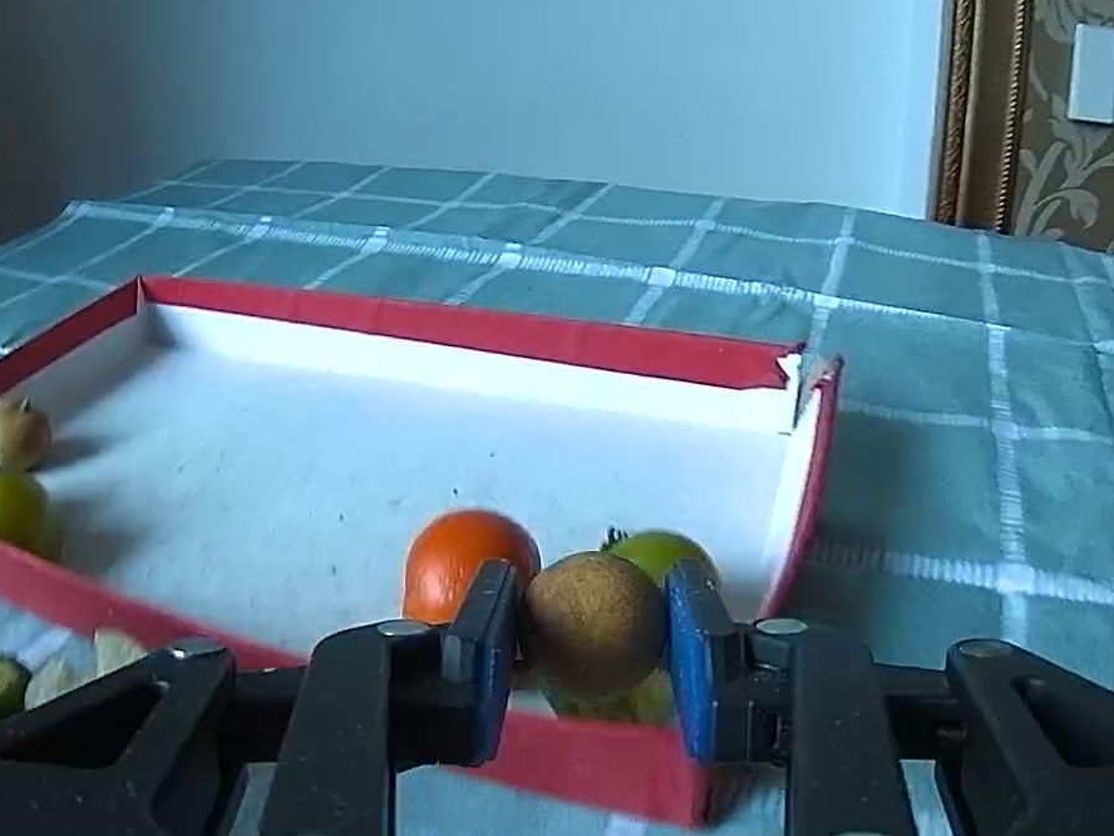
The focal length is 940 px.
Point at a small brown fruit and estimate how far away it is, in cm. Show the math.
Location: (595, 619)
Edge pixels: (557, 563), (629, 689)
Apparent span = √((629 - 557)² + (689 - 563)²) = 145 px
True span ≈ 2.0 cm
Depth = focal length · true span / apparent span = 940 · 2.0 / 145 = 13.0 cm
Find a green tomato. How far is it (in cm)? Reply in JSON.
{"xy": [9, 506], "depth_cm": 25.6}
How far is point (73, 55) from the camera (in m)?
0.89
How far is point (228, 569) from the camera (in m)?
0.28
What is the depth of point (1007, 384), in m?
0.40
